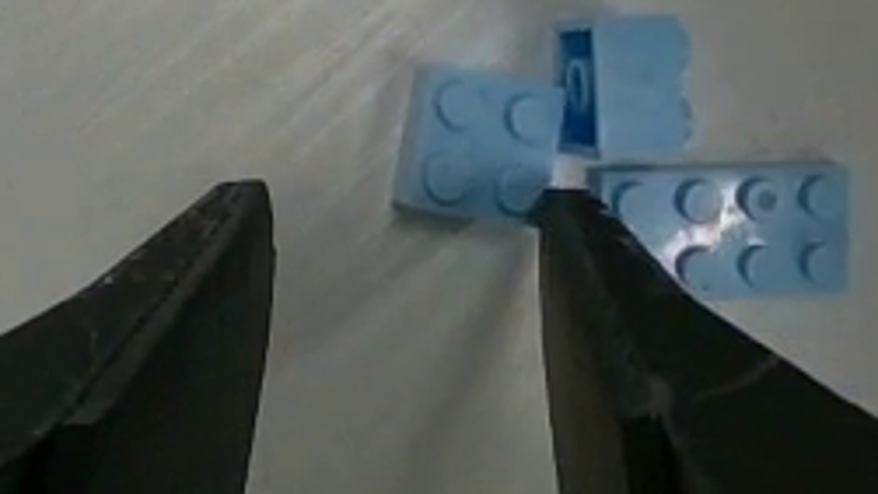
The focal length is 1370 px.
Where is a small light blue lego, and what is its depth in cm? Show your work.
Pixel: (480, 127)
Edges: (405, 133), (550, 158)
Span in the image = √((550 − 405)² + (158 − 133)²) = 147 px
True span ≈ 1.7 cm
Depth = focal length × true span ÷ span in the image = 1370 × 1.7 ÷ 147 = 15.8 cm
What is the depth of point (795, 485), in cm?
7.0
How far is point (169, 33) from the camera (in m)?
0.154
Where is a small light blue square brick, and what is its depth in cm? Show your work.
Pixel: (620, 68)
Edges: (620, 20), (627, 156)
Span in the image = √((627 − 620)² + (156 − 20)²) = 136 px
True span ≈ 1.5 cm
Depth = focal length × true span ÷ span in the image = 1370 × 1.5 ÷ 136 = 15.1 cm
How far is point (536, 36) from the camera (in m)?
0.163
